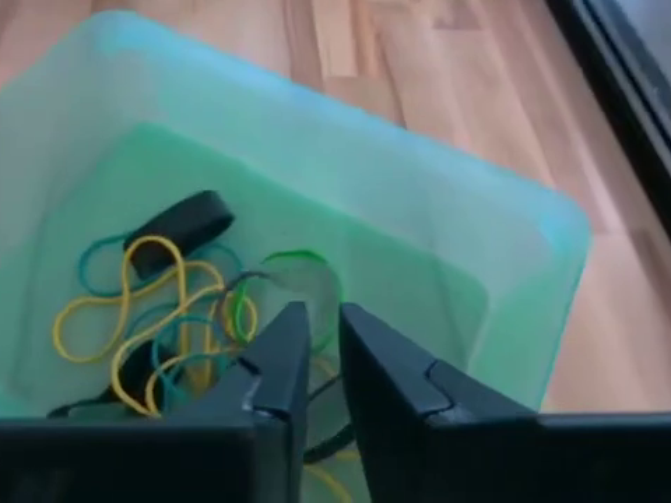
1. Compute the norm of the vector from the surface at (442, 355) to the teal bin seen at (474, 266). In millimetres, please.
~54 mm
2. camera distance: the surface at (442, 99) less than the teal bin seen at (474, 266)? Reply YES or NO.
NO
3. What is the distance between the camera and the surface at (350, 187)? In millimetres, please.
~267 mm
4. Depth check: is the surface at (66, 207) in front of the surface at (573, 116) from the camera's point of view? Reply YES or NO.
YES
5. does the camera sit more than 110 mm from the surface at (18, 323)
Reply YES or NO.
YES
